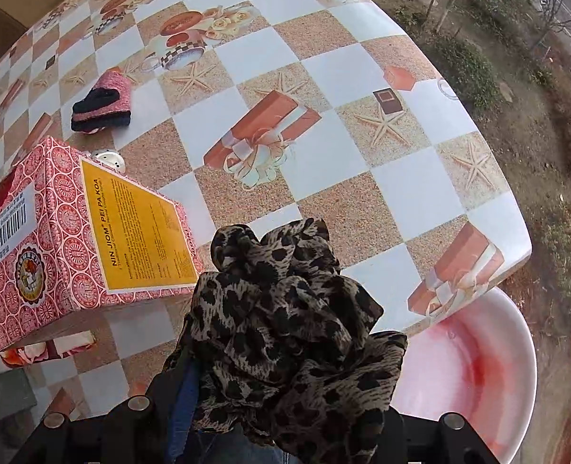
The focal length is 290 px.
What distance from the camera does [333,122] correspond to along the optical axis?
233 mm

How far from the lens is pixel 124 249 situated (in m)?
0.121

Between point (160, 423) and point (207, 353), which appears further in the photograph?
point (207, 353)

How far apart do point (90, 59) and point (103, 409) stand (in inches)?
16.63

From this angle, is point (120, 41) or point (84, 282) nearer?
point (84, 282)

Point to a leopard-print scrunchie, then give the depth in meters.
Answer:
(289,328), 0.081 meters

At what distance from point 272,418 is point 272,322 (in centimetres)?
3.3

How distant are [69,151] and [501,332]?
0.587 metres

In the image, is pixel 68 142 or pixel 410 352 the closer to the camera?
pixel 68 142

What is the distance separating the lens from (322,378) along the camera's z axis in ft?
0.249

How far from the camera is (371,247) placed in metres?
0.216

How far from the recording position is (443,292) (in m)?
0.203

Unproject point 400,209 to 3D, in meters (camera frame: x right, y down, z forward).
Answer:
(0.090, -0.019, 0.217)

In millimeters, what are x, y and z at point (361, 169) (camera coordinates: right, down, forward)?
(61, -50, 225)

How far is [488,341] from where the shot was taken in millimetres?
403

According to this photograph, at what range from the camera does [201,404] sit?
0.288 ft

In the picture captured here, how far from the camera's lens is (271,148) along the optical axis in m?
0.234

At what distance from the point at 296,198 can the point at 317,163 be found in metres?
0.033
